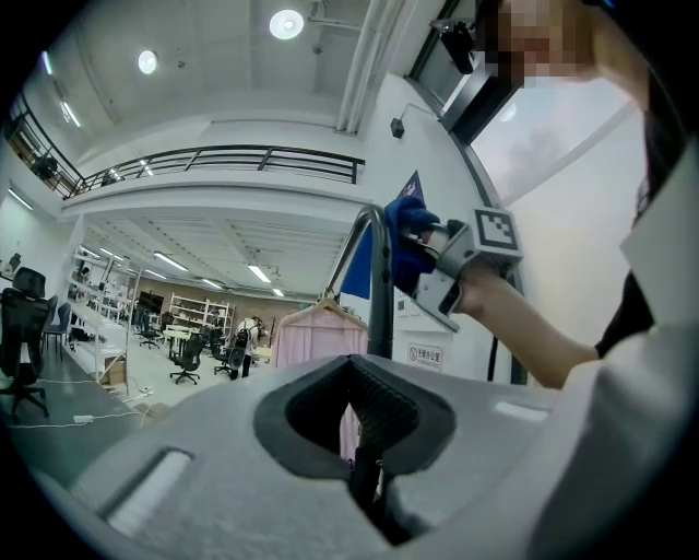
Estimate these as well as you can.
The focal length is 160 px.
1. Which sits in front relative to the camera, the point at column 317, row 251 or the point at column 339, row 194?
The point at column 339, row 194
2. Tell me the distance from the viewpoint to the pole located at column 378, row 283.
Roughly 0.16 m
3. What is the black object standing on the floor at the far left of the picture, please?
An office chair.
4. In terms of distance to the camera, which is greater: the point at column 240, row 197 or the point at column 427, row 329?
The point at column 240, row 197
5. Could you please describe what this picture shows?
A fisheye view from a gripper shows a person's arm wearing a device with a black-and-white marker, near a clothes rack in a large, bright workspace with shelves, office chairs and an upper balcony.
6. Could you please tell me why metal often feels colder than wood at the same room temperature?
Metal conducts heat away from your skin faster than wood does.
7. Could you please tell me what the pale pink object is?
It is a pale pink garment on a hanger.
